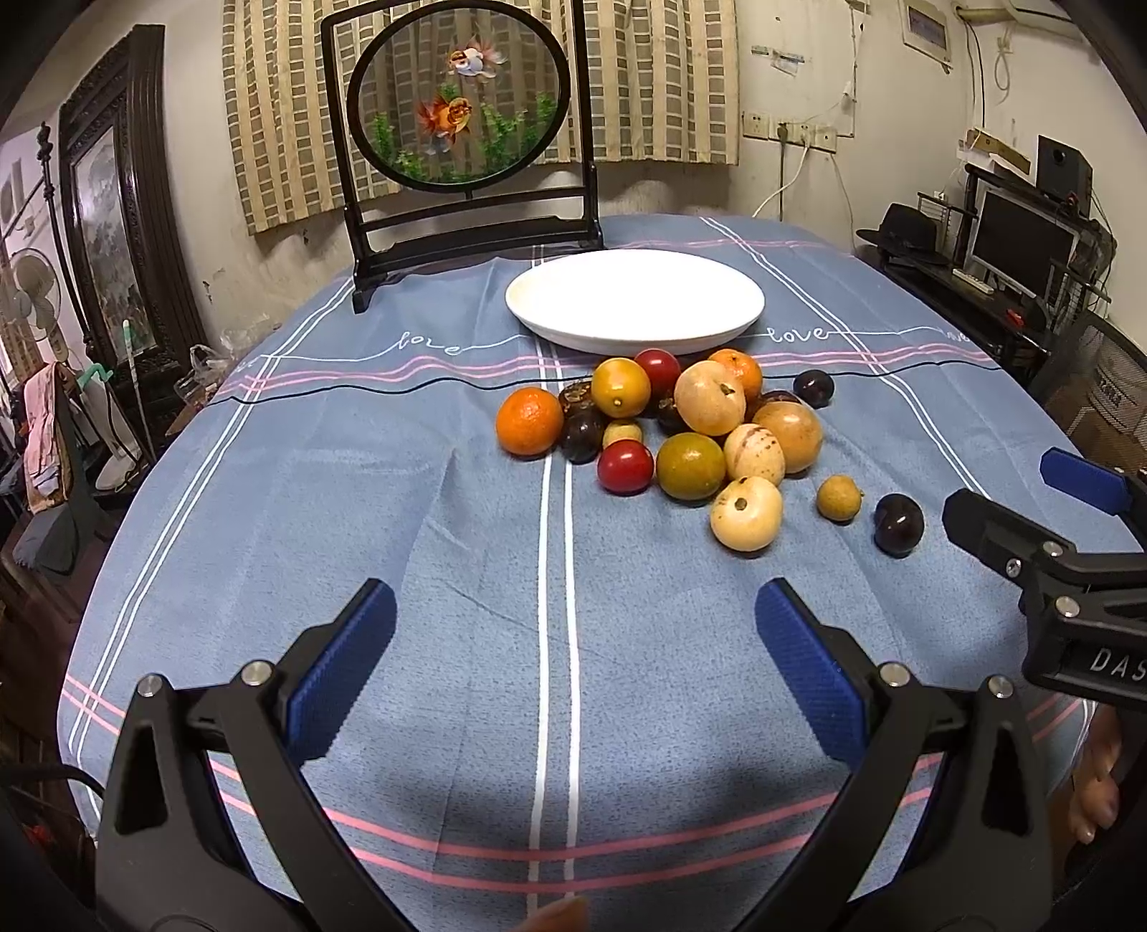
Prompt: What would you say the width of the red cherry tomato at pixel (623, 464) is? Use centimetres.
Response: Something like 3.2 centimetres.

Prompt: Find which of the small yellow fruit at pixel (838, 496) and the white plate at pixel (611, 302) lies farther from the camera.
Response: Looks like the white plate.

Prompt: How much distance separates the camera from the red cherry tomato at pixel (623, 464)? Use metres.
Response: Estimated at 0.242 metres.

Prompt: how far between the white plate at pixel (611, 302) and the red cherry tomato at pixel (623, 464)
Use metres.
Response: ~0.261 metres

